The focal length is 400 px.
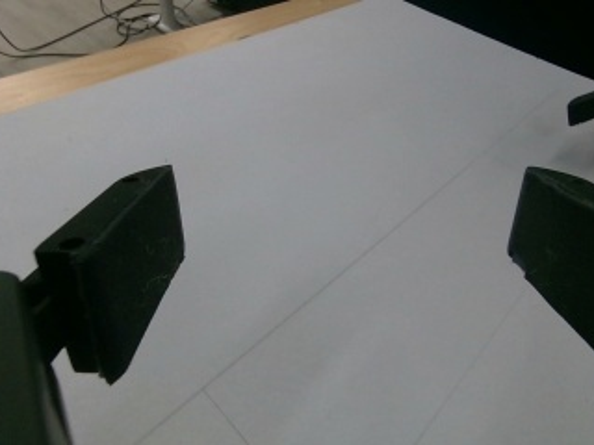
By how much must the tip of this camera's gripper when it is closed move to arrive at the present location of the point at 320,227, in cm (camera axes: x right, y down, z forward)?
(0.5, 0.8, 17.5)

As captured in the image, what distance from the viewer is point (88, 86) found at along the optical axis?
0.429 metres

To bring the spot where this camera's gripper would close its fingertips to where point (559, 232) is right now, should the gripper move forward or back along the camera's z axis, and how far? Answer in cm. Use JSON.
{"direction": "back", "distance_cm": 2.6}

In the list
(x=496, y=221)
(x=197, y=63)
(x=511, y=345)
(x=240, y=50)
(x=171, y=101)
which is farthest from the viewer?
(x=240, y=50)

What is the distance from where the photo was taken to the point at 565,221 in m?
0.079

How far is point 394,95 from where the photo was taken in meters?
0.414

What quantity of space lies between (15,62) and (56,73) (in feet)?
5.433

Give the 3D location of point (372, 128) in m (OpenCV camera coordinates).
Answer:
(0.070, -0.087, 0.369)

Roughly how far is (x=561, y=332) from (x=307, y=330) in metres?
0.157

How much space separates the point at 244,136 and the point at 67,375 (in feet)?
0.716

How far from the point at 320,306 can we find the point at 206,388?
0.250 feet

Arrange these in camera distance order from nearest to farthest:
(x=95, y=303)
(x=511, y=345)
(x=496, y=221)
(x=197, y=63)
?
(x=95, y=303)
(x=511, y=345)
(x=496, y=221)
(x=197, y=63)

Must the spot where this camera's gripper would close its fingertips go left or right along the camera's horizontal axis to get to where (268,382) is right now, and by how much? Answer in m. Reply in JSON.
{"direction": "left", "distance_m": 0.026}

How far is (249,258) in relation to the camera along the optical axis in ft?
0.854

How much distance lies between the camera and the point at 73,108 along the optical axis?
1.192 feet

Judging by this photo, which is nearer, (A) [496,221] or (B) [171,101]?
(A) [496,221]

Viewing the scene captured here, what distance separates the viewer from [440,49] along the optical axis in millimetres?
501

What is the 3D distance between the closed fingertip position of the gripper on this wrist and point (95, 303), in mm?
61

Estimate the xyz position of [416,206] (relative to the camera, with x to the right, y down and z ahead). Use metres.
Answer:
(0.092, -0.012, 0.303)

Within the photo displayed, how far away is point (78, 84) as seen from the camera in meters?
0.429

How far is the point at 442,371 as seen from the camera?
216mm

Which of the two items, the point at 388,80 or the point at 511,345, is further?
the point at 388,80

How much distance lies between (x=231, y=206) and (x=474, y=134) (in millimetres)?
244

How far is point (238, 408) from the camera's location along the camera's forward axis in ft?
0.650

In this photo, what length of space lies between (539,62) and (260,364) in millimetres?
516

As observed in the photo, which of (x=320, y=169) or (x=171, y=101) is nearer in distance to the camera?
(x=320, y=169)

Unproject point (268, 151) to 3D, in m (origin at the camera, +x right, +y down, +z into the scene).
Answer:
(-0.023, -0.059, 0.336)
